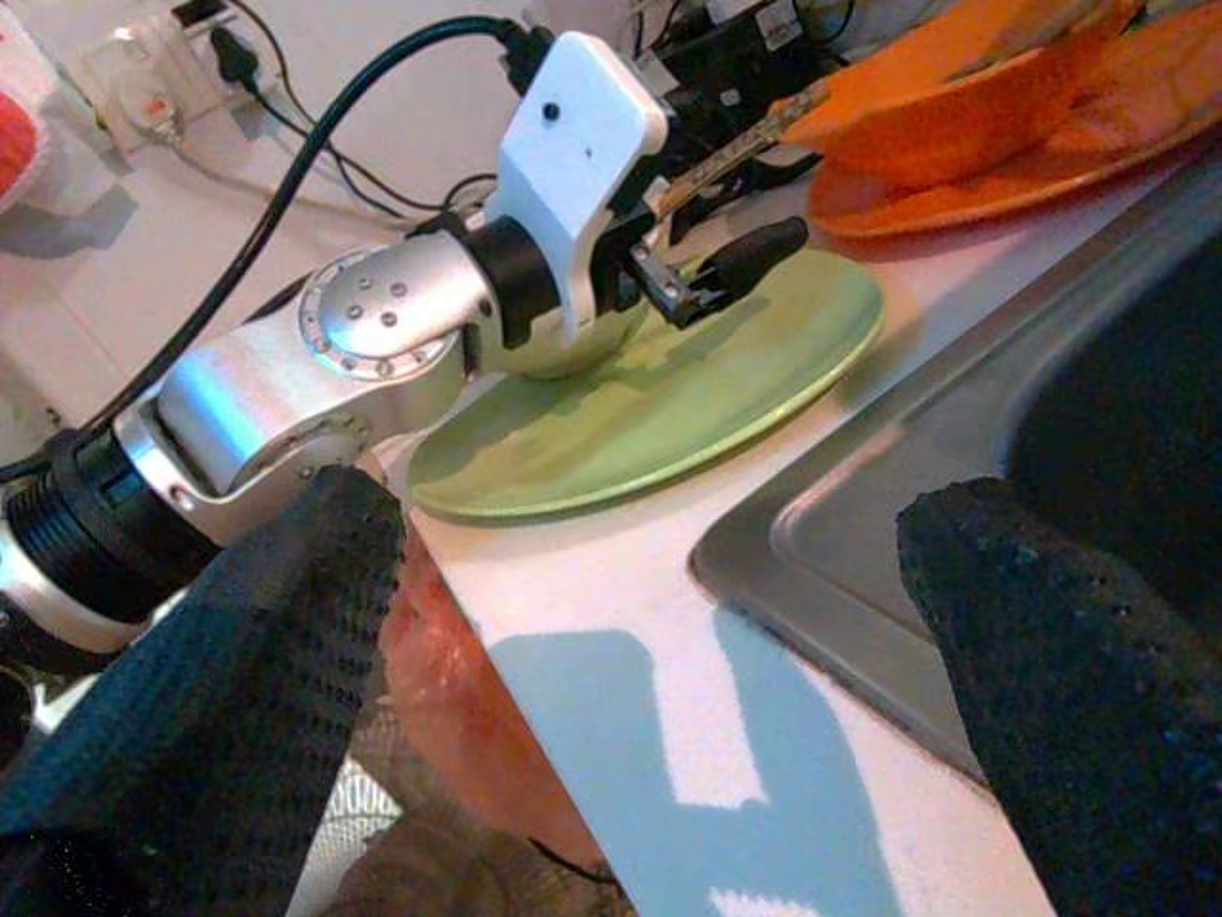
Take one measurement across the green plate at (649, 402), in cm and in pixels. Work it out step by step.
Actual span: about 21.7 cm
Edge pixels: (418, 506), (882, 298)
Apparent span = sqrt((882 - 418)^2 + (506 - 298)^2) = 508 px
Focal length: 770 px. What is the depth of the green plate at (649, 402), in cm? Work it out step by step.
Distance = focal length * actual span / apparent span = 770 * 21.7 / 508 = 32.9 cm
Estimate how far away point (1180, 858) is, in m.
0.057
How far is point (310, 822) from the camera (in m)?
0.074
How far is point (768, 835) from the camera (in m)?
0.159
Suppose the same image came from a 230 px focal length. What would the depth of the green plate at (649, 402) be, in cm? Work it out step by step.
Distance = focal length * actual span / apparent span = 230 * 21.7 / 508 = 9.8 cm
